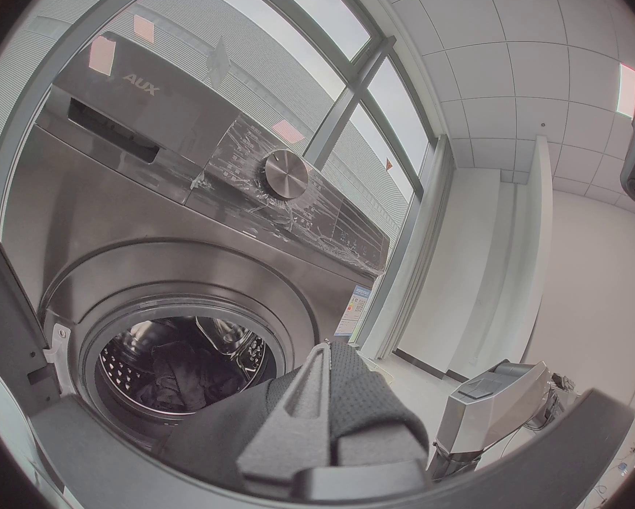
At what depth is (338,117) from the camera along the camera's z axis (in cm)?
97.5

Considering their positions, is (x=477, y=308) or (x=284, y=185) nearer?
(x=284, y=185)

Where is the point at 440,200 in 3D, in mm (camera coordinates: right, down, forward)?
(1523, -659, 2010)

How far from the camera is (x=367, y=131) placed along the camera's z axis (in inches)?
50.52

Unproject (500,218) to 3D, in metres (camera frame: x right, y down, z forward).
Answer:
(2.428, -0.450, 1.817)

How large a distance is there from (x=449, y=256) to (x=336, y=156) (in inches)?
77.71

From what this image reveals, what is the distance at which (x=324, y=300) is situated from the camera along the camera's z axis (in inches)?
12.15

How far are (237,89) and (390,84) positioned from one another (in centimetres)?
140.0

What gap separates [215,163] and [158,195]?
61mm

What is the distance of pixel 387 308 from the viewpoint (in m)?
1.797

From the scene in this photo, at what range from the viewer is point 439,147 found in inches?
74.78

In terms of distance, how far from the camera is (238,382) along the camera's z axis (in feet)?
1.340

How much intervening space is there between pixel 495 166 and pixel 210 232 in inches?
130.89

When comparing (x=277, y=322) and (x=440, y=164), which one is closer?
(x=277, y=322)

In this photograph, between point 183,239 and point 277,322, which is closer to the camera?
point 183,239

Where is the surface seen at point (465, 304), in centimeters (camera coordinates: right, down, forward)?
(179.1, 63.9, 187.0)

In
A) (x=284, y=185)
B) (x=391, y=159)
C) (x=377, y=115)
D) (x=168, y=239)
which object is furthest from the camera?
(x=391, y=159)

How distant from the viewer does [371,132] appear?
131.2cm

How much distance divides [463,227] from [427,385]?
1969 millimetres

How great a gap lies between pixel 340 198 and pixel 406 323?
7.697ft

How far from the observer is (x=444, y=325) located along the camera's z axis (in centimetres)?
195.4

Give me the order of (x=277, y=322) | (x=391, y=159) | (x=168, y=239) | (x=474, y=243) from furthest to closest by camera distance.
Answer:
1. (x=474, y=243)
2. (x=391, y=159)
3. (x=277, y=322)
4. (x=168, y=239)

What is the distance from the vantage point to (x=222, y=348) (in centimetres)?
51.3
